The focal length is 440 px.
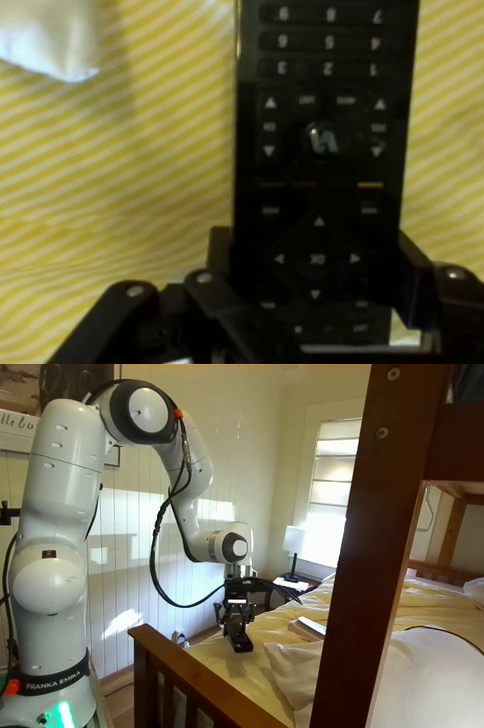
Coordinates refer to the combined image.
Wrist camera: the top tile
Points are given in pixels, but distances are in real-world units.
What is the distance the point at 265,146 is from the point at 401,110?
44mm

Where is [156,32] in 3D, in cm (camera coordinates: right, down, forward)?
(-4.6, -7.9, 23.7)

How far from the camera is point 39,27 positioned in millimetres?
198

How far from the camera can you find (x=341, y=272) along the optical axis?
14.4 centimetres

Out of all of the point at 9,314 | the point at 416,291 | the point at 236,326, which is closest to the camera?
the point at 236,326

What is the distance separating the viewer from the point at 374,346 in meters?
0.15

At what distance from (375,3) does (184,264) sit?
16.4 centimetres

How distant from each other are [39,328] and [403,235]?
0.627 feet

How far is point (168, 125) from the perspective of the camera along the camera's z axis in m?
0.24

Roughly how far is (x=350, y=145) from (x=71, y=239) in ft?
0.56

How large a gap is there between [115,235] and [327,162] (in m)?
0.15

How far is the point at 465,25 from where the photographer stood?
0.807 feet

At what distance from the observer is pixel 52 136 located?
236 mm

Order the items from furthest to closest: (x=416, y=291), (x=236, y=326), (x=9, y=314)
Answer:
(x=9, y=314), (x=416, y=291), (x=236, y=326)

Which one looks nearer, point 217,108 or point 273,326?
point 273,326

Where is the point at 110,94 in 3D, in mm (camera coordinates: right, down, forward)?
(-71, -47, 237)

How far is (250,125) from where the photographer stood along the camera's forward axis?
13.5 cm

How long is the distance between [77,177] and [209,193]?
0.239ft

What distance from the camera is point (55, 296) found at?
234 mm

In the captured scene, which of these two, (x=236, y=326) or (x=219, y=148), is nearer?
(x=236, y=326)

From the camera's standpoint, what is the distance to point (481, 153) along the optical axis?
250mm

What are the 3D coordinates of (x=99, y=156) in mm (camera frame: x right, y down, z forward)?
(-78, -14, 239)

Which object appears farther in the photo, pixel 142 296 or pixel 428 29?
pixel 428 29
